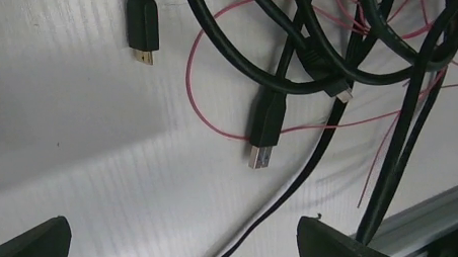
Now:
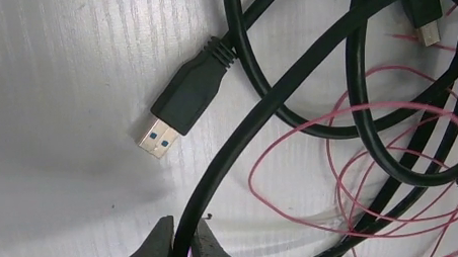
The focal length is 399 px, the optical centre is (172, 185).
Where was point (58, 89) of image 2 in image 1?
out of view
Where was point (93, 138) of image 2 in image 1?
[27, 80]
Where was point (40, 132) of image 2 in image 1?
out of view
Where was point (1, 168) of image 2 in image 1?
out of view
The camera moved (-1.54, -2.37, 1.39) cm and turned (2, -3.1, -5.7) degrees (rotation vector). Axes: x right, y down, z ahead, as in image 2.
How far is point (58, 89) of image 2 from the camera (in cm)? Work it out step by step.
Same point in image 1: out of view, so can't triangulate
Depth by eye ≈ 13.8 cm
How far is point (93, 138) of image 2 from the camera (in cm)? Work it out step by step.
Same point in image 1: (27, 80)
Lens distortion: small
With the camera's turn undone = (27, 80) rotated by (-2, 3.1, 5.7) degrees = (62, 84)
Shift in y = 84 - 138 = -54 px
Pixels from centre = 84 - 185 = -101 px
Depth = (focal length · move down - pixels from centre · move ahead) / shift = (399 · (-2.37) - (-101) · 1.39) / (-54) = (-945.63 - (-140.39)) / (-54) = -805.24 / (-54) = 14.9 cm
